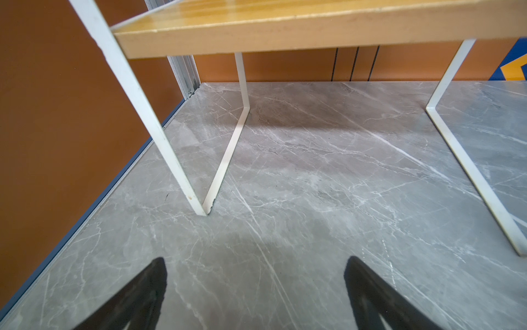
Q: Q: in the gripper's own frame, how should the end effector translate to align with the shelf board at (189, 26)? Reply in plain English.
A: About 29 millimeters left and 101 millimeters up.
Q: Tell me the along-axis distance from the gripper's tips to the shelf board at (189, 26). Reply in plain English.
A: 39 millimeters forward.
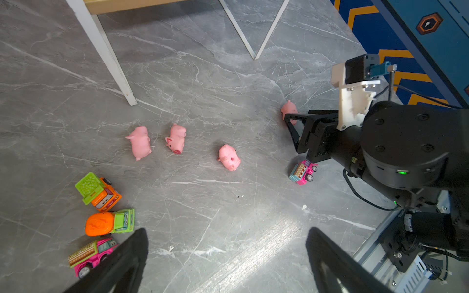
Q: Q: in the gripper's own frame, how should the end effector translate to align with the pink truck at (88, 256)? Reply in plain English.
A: About 172 millimeters left and 122 millimeters down.
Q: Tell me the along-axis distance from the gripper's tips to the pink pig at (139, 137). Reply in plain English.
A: 170 millimeters forward.
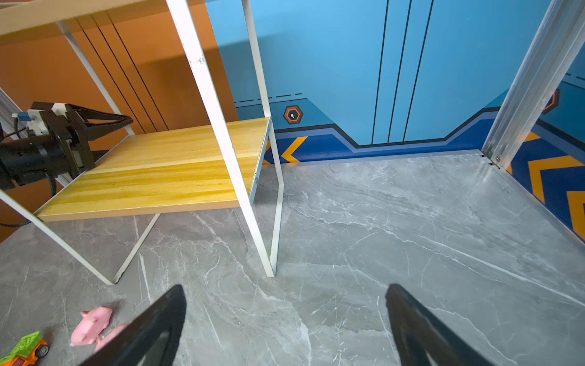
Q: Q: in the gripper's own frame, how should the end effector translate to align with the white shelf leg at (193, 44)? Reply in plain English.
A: About 62 millimeters left and 100 millimeters up.
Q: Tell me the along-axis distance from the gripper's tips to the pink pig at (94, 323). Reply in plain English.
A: 113 millimeters forward.
